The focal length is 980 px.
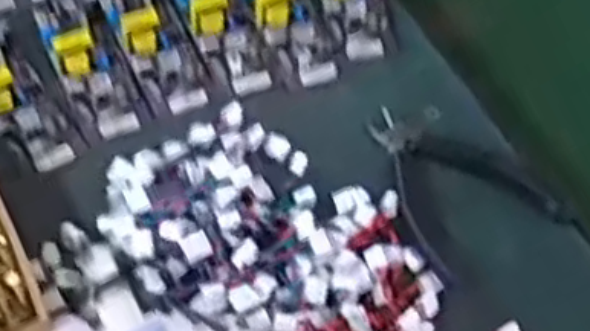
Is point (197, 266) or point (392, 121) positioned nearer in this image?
point (197, 266)

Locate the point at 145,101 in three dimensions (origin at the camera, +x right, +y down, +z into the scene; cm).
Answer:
(-11.4, -4.9, 74.1)

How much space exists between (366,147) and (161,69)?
169 mm

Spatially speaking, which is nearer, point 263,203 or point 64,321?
point 64,321

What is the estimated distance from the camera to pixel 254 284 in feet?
2.06

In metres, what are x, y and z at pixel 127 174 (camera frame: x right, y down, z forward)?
(-0.117, 0.006, 0.682)

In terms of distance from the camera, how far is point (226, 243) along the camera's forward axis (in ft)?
2.16

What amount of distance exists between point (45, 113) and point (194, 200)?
14.3 cm

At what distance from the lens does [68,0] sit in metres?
0.78

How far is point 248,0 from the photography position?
2.649 feet

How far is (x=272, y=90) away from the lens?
30.26 inches

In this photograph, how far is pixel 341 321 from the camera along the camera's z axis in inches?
25.04

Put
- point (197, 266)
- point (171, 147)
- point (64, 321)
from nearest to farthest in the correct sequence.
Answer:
point (64, 321)
point (197, 266)
point (171, 147)

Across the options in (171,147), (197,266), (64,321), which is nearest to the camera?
(64,321)

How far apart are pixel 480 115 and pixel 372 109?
0.275 ft

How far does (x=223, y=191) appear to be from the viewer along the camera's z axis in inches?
26.33

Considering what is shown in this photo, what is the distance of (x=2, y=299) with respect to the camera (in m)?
0.60

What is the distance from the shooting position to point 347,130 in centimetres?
75.2

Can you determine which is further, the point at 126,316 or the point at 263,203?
the point at 263,203

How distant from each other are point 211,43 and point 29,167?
0.17 meters

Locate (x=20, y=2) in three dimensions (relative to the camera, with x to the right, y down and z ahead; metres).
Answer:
(-0.225, -0.134, 0.792)

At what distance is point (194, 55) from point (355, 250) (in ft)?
0.70

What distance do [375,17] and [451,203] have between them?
178 mm
